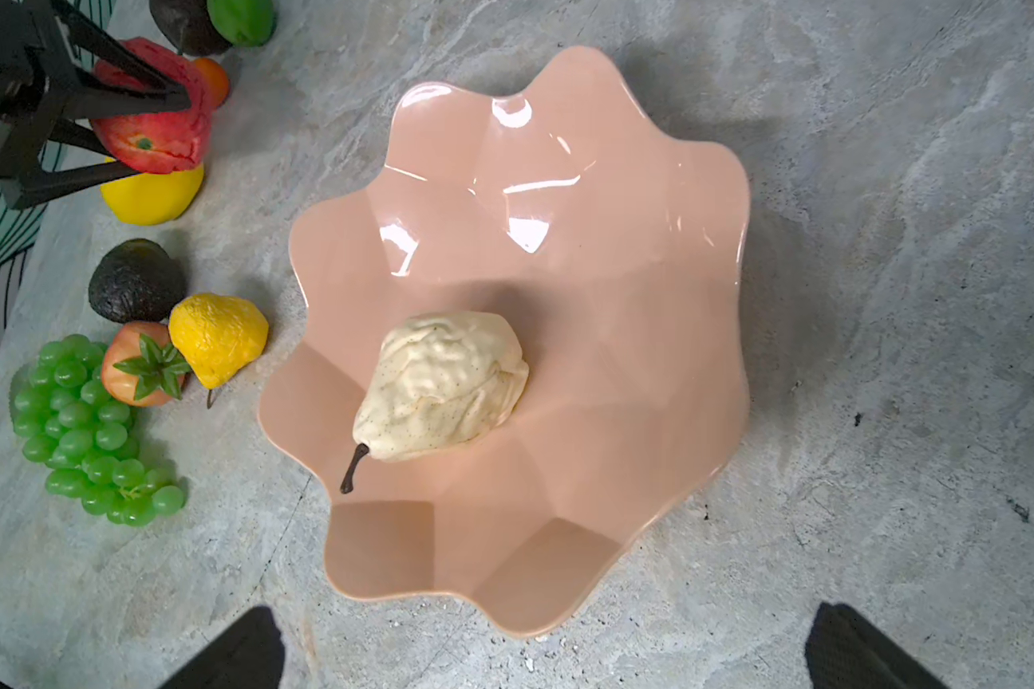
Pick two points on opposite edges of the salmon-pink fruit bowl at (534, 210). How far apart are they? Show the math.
Actual size ~ 23.7 cm
Edges: (324, 560), (682, 141)
Size in pixels = sqrt((682 - 324)**2 + (560 - 141)**2) = 551 px
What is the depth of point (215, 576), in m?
0.35
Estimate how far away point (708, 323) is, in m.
0.22
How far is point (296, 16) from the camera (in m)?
0.47
